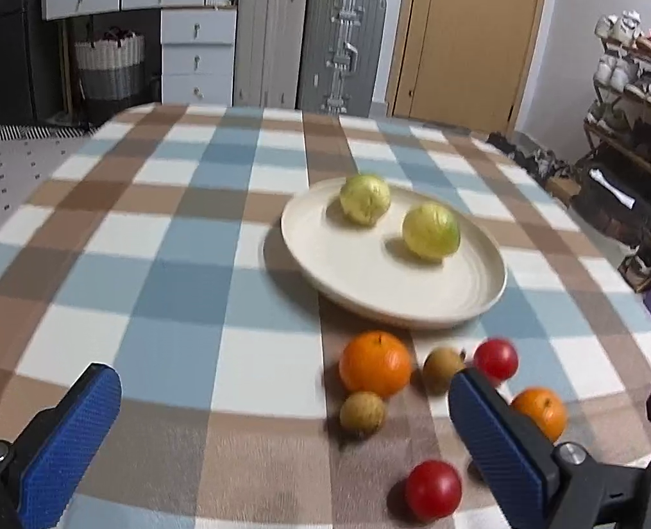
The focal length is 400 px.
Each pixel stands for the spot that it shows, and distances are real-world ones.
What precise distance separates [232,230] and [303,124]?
1.088ft

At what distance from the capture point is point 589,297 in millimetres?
357

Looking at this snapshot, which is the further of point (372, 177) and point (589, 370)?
point (372, 177)

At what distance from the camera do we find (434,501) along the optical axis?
0.525 feet

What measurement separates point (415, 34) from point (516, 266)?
218.2 cm

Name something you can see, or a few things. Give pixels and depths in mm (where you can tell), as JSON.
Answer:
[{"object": "smaller orange", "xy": [541, 411], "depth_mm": 197}, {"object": "checked tablecloth", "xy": [180, 294], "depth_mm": 274}, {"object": "red fruit", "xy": [496, 358], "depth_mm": 240}, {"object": "cream plate", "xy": [360, 288]}]

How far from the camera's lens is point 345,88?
1709 mm

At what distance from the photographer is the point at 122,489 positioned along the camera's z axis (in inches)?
6.11

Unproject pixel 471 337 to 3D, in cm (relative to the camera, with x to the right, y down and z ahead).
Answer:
(11.3, 5.6, 28.6)

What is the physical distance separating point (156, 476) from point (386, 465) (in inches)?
4.81

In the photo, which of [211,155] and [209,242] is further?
[211,155]

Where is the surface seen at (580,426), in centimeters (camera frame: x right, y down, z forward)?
(19.0, 11.8, 22.7)

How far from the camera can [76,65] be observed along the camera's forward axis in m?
1.55

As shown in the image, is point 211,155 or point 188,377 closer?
point 188,377

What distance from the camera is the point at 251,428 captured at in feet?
0.66

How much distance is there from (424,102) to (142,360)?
2498 mm

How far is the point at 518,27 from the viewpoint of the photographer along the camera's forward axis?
2.02 meters

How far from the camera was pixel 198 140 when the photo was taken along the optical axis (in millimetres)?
505
